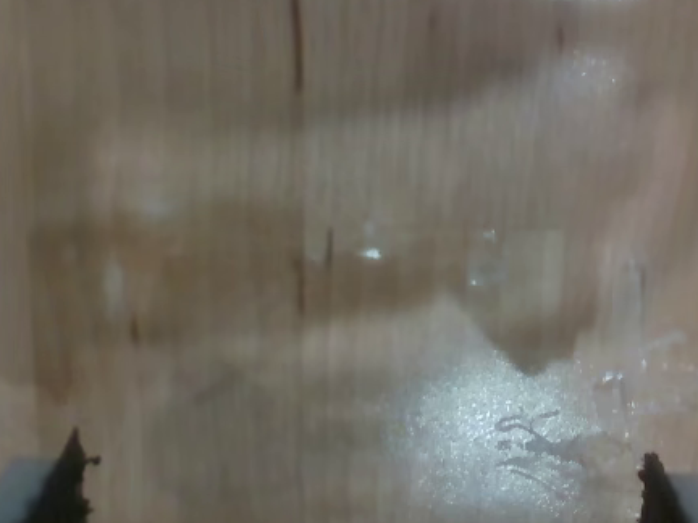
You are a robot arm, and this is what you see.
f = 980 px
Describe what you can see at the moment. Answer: I see a close, slightly blurry view of a shiny light brown wooden surface with reflections, glare and dark streaks, and the dark tips of my gripper at the bottom corners.
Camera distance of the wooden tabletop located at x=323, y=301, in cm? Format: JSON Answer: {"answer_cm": 16.2}
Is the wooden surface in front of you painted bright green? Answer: No, it's a light brown wood colour with visible grain.
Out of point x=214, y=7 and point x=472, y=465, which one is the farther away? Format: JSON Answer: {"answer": "point x=472, y=465"}
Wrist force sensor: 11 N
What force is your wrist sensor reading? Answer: 11 N
